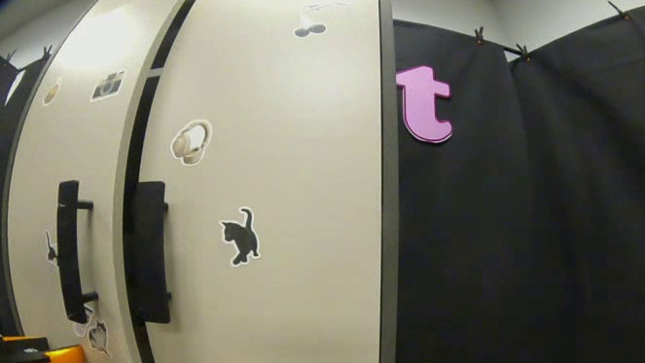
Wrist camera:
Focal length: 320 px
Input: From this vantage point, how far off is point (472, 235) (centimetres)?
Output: 70.4 centimetres.
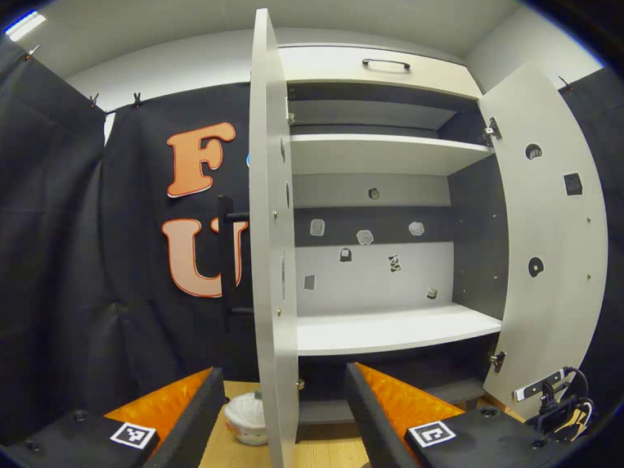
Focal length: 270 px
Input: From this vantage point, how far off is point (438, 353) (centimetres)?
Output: 66.1 centimetres.
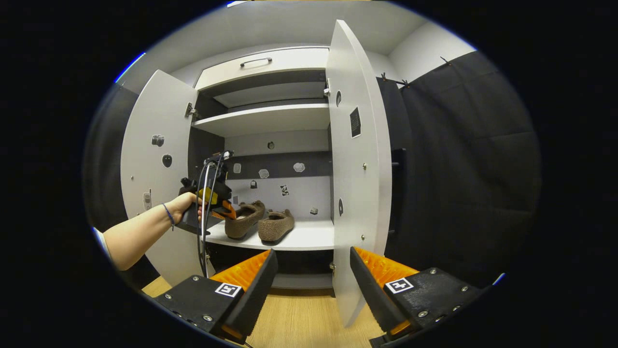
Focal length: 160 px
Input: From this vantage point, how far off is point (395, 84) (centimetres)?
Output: 73.3 centimetres.
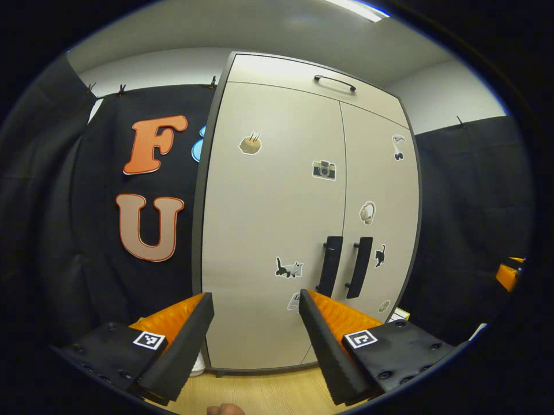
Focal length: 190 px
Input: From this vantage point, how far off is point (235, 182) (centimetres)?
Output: 29.3 centimetres.
